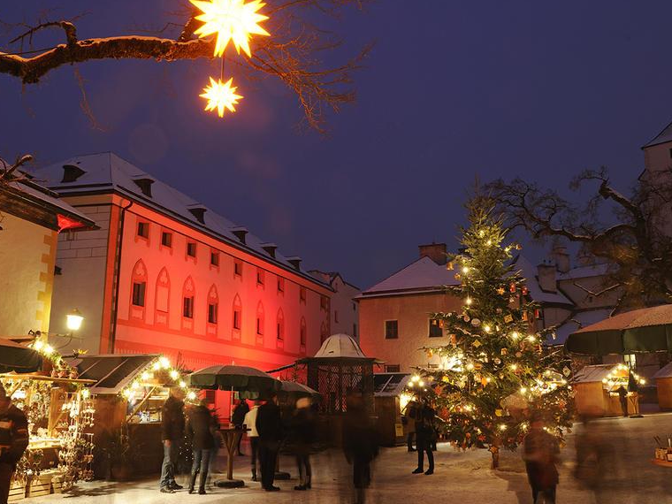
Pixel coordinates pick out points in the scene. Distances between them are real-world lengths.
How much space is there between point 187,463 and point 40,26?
12149 millimetres

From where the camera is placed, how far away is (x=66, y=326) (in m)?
27.2

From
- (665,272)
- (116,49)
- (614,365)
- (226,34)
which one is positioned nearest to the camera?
(226,34)

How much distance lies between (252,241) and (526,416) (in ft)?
105

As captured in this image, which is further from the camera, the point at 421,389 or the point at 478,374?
the point at 421,389

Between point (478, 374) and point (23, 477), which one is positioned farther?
point (478, 374)

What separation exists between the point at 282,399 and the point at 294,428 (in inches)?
602

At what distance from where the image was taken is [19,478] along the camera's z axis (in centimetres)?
1158

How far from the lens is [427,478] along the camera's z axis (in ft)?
48.1

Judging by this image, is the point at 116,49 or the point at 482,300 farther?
the point at 482,300

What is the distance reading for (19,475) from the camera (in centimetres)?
1154

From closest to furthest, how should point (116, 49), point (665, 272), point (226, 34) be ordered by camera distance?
point (226, 34), point (116, 49), point (665, 272)

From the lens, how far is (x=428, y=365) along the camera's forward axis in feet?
61.5

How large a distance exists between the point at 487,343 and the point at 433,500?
6075mm

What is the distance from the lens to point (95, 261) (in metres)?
27.9

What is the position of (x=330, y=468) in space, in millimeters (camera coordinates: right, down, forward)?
(-166, 5988, 17754)

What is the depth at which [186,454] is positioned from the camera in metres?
15.2

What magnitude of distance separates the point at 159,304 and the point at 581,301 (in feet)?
155

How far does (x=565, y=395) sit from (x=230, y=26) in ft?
48.1

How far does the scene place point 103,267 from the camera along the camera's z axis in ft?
90.7

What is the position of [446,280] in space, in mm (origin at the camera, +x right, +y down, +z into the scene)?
(7551, 1995, 44937)

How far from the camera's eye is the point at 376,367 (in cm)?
4739

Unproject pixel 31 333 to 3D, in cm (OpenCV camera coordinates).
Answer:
(-675, 181, 1383)
